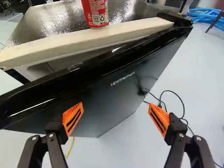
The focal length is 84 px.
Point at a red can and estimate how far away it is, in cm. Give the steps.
Pixel: (95, 13)
Edge pixels: (84, 14), (108, 13)
Apparent size = sqrt((108 - 84)^2 + (14 - 13)^2) = 24 px
True size: about 5.5 cm
Distance = focal length * true size / apparent size = 84 * 5.5 / 24 = 19.2 cm
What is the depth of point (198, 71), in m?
1.22
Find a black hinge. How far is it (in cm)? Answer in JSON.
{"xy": [174, 18], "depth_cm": 22.6}
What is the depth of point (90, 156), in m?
0.69
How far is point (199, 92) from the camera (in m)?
1.03
